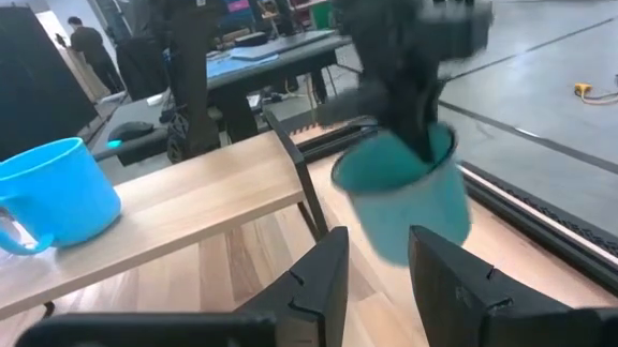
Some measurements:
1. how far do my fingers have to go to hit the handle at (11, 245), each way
29.4 cm left / 10.1 cm down / 15.7 cm forward
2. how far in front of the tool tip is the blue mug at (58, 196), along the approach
~20.0 cm
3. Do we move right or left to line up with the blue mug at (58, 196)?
left
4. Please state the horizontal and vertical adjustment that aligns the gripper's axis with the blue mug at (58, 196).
28.0 cm left / 7.4 cm down
